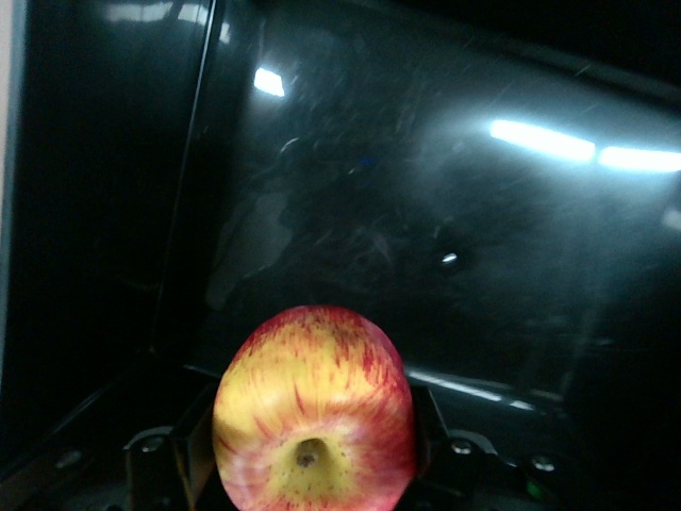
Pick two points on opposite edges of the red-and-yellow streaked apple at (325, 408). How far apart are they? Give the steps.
Actual span ≈ 6.5 cm
Edges: (213, 408), (413, 408)
Span in pixels = 413 − 213 = 200 px
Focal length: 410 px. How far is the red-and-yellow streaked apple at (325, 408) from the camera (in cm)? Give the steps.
Distance = focal length × actual span / span in pixels = 410 × 6.5 / 200 = 13.3 cm
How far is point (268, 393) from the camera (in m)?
0.13
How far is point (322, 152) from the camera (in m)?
0.21
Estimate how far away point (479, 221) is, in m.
0.21
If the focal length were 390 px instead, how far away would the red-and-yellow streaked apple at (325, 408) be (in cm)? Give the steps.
Distance = focal length × actual span / span in pixels = 390 × 6.5 / 200 = 12.7 cm
